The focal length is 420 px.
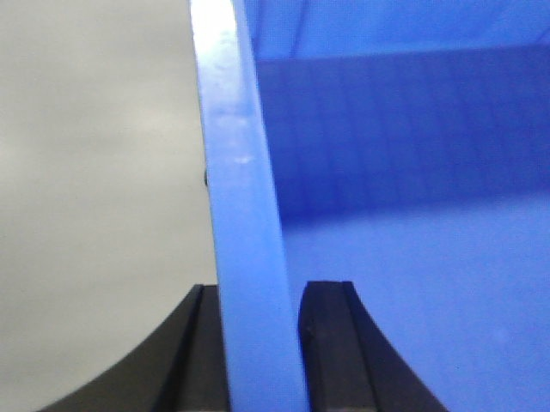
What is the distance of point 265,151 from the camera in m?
0.107

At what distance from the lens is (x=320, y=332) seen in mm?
89

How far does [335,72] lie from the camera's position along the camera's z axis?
0.299m

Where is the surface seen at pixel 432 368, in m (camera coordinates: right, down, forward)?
(0.096, 0.104, 0.246)

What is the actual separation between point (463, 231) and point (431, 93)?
0.102 m

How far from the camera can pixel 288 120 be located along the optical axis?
11.22 inches

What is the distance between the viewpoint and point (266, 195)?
10.2 cm

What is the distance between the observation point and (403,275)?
0.854 ft

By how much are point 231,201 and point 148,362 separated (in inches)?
1.56

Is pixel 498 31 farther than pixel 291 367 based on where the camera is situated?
Yes

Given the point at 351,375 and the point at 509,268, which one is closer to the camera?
the point at 351,375

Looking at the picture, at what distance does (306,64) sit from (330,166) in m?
0.074

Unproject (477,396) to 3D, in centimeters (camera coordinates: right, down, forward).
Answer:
(12.1, 11.9, 24.4)

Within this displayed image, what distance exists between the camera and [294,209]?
28.1 cm

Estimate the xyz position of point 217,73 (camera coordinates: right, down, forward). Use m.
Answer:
(-0.013, -0.032, 0.119)

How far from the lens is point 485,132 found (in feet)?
0.992

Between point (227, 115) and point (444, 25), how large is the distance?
9.63 inches

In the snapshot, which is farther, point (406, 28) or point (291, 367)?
point (406, 28)

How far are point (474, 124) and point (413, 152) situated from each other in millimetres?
54

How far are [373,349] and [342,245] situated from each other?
0.609ft

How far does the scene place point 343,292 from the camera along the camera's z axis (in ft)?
0.338
